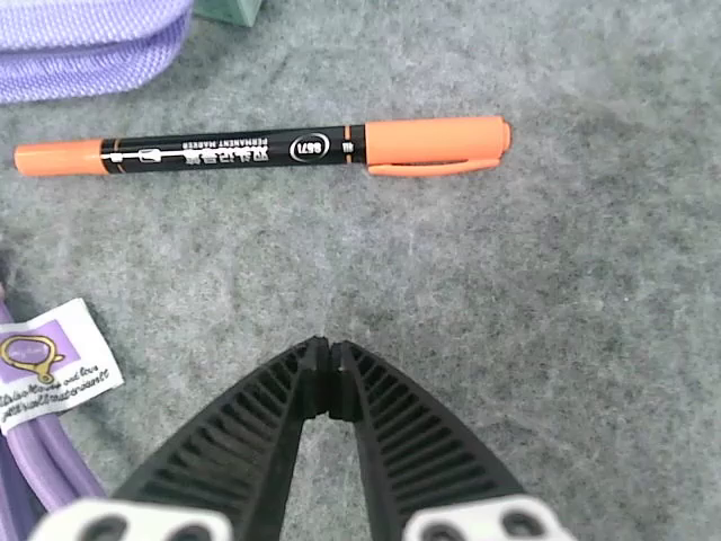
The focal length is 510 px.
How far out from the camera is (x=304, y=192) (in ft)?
0.495

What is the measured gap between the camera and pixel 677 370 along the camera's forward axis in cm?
14.2

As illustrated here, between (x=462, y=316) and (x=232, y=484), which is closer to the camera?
(x=232, y=484)

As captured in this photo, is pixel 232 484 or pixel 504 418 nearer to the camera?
pixel 232 484

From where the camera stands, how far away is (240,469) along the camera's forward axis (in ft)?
0.276

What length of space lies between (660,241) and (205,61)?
147 millimetres

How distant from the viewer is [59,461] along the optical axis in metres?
0.134

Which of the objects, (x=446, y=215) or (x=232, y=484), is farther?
(x=446, y=215)

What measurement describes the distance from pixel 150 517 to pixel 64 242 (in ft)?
0.350

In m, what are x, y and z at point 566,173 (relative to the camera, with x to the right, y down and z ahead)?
(0.058, -0.029, 0.152)

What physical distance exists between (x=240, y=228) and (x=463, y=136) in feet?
0.227

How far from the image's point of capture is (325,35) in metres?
0.160

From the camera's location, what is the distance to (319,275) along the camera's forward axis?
146 mm

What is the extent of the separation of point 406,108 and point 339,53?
28 mm

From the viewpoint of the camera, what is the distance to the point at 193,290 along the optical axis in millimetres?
145

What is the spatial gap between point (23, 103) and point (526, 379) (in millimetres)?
170

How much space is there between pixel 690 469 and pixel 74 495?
0.532ft

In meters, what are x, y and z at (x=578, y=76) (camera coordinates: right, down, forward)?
(0.064, -0.060, 0.158)

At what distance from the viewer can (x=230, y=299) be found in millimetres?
145

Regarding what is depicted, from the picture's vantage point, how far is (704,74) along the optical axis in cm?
15.8

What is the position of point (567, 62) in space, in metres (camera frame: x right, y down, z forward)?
(0.061, -0.065, 0.159)
